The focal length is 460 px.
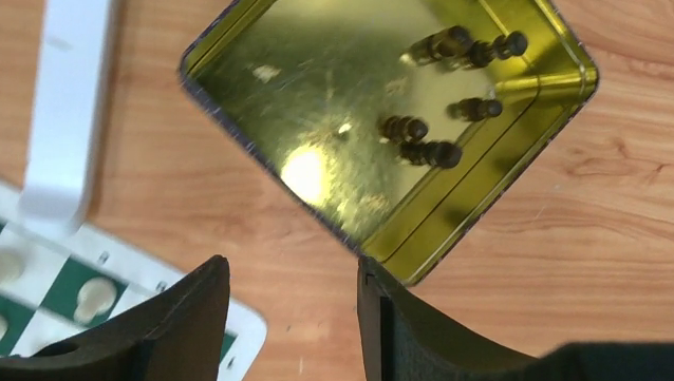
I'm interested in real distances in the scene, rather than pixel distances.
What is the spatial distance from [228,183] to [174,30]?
0.092 metres

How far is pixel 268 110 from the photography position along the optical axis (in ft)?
0.883

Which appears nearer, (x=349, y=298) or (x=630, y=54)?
(x=349, y=298)

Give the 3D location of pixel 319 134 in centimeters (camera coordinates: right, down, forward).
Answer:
(-1.1, -3.4, 27.9)

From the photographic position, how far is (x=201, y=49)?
8.52 inches

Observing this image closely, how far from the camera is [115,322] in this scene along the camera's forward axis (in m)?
0.087

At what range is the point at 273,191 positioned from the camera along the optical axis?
28.0 cm

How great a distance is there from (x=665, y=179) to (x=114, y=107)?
38.9 centimetres

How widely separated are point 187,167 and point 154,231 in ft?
0.142

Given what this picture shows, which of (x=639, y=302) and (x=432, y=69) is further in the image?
(x=639, y=302)

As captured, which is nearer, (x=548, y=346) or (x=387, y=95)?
(x=387, y=95)

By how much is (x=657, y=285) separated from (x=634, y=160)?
104 mm

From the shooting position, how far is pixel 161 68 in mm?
255

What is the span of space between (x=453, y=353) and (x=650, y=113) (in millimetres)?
353

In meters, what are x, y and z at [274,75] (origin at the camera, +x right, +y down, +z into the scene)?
(-0.037, -0.067, 0.267)

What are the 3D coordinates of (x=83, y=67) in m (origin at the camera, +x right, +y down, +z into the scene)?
(-0.130, -0.063, 0.227)

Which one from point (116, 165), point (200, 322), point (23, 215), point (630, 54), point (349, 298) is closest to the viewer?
point (200, 322)

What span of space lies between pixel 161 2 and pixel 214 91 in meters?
0.056

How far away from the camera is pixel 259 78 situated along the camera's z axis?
26.5 cm

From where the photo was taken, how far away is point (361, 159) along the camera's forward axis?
0.946ft

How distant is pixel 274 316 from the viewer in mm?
290

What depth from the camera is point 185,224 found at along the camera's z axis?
269 millimetres

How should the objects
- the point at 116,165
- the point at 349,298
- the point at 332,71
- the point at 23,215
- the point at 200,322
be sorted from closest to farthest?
the point at 200,322 → the point at 23,215 → the point at 116,165 → the point at 332,71 → the point at 349,298
